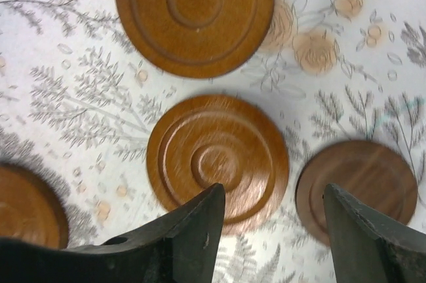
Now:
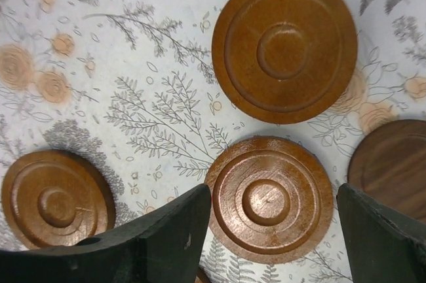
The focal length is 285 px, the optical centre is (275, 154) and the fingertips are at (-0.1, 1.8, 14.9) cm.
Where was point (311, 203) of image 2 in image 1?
[264, 157]
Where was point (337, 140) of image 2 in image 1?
[277, 83]
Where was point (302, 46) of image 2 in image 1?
out of view
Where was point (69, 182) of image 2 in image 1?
[9, 195]
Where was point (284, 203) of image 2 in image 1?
[236, 164]
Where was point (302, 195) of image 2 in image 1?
[252, 151]
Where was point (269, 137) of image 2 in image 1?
[204, 96]
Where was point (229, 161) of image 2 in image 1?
[165, 131]
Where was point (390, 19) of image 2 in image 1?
out of view
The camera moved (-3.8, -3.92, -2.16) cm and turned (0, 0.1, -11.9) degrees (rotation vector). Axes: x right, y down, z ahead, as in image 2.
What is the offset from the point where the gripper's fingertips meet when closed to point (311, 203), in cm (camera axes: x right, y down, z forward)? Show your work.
Same point in image 1: (264, 157)
Lens distortion: small
Corrected for the turn = (264, 157) rotated by (0, -0.1, 11.9) degrees = (263, 155)
Parallax in x = 263 - 311 = -48 px
Pixels from centre = 263 - 275 = -12 px
Depth = (focal length * move right - pixels from centre * move ahead) / parallax = (285 * (-3.8) - (-12) * (-2.16)) / (-48) = (-1083 - 25.92) / (-48) = -1108.92 / (-48) = 23.1 cm
Right of the camera = (x - centre x) * depth / focal length = (311 - 275) * 23.1 / 285 = 2.9 cm
Down from the camera = (y - centre y) * depth / focal length = (203 - 154) * 23.1 / 285 = 4.0 cm
Offset = (right, down, depth) - fingertips = (2.9, 4.0, 23.1) - (-0.1, 1.8, 14.9) = (3.0, 2.2, 8.2) cm
Between the fingers? no
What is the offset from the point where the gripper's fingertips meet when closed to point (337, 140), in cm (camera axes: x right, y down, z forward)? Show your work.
Same point in image 1: (277, 83)
Lens distortion: small
Corrected for the turn = (277, 83) rotated by (0, -0.1, 11.9) degrees = (291, 85)
Parallax in y = 85 - 140 = -55 px
Pixels from centre = 85 - 154 = -69 px
Depth = (focal length * move down - pixels from centre * move ahead) / parallax = (285 * (-3.92) - (-69) * (-2.16)) / (-55) = (-1117.2 - 149.04) / (-55) = -1266.24 / (-55) = 23.0 cm
Right of the camera = (x - centre x) * depth / focal length = (337 - 275) * 23.0 / 285 = 5.0 cm
Down from the camera = (y - centre y) * depth / focal length = (140 - 154) * 23.0 / 285 = -1.1 cm
Offset = (right, down, depth) - fingertips = (5.0, -1.1, 23.0) - (-0.1, 1.8, 14.9) = (5.1, -2.9, 8.1) cm
Between the fingers? no
